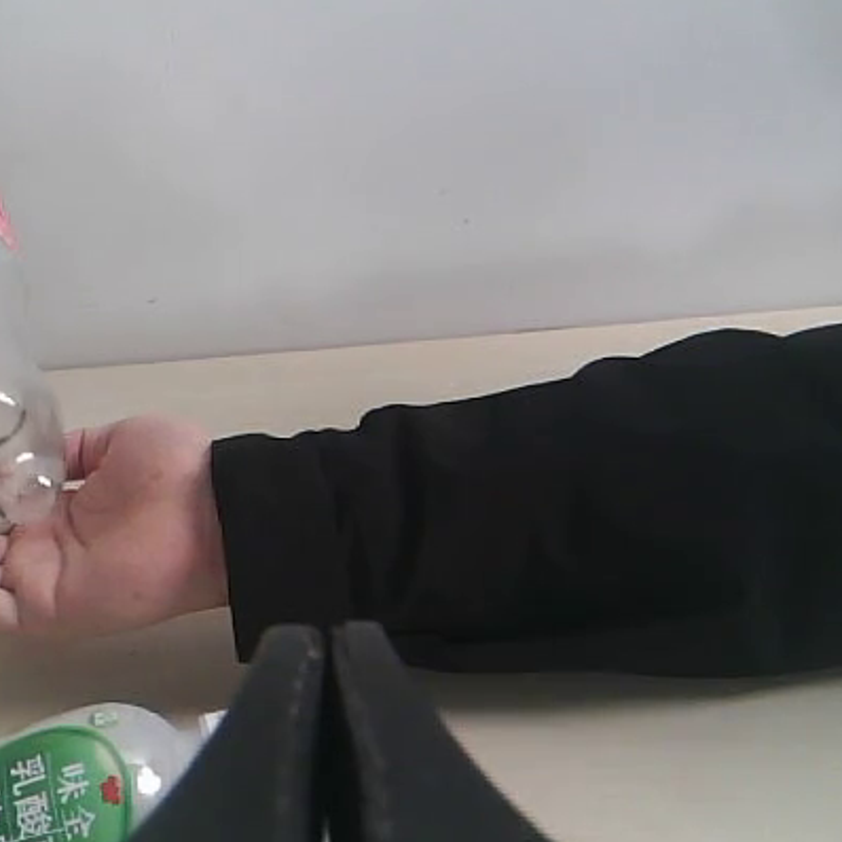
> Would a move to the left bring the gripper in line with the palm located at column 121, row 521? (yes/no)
Yes
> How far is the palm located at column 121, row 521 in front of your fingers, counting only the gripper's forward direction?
Estimated 220 mm.
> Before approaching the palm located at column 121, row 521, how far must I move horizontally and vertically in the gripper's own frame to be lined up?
Go 64 mm left and 86 mm down.
